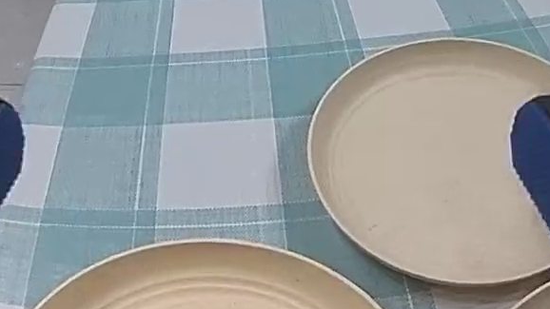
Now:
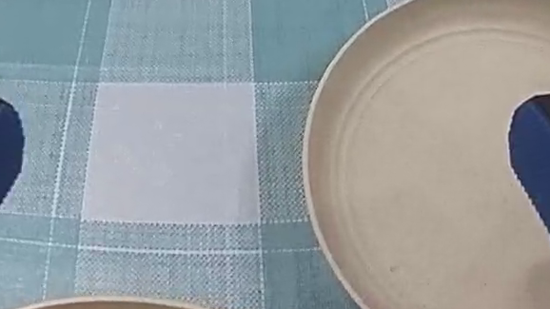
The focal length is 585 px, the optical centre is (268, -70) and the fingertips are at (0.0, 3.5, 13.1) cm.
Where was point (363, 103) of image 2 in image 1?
[350, 122]
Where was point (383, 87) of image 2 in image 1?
[362, 112]
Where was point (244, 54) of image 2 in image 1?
[264, 101]
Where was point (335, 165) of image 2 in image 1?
[331, 161]
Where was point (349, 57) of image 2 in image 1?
[336, 93]
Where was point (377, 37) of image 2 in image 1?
[356, 79]
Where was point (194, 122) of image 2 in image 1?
[232, 144]
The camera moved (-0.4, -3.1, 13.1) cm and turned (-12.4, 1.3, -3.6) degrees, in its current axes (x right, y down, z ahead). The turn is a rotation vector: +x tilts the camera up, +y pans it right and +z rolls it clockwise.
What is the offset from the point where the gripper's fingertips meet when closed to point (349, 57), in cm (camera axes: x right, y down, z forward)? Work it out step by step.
In image 1: (336, 93)
Lens distortion: small
Corrected for the turn = (336, 93) rotated by (12.4, -1.3, 3.6) degrees = (314, -34)
Parallax in y = -34 - 57 = -91 px
Pixels from centre = -34 - (-70) = 36 px
Depth = (focal length * move down - pixels from centre * move ahead) / parallax = (585 * (-3.1) - 36 * 13.1) / (-91) = (-1813.5 - 471.6) / (-91) = -2285.1 / (-91) = 25.1 cm
Right of the camera ≈ 3.6 cm
Down from the camera ≈ 5.6 cm
Offset = (right, down, depth) - fingertips = (3.6, 5.6, 25.1) - (0.0, 3.5, 13.1) = (3.6, 2.1, 12.0) cm
Between the fingers? no
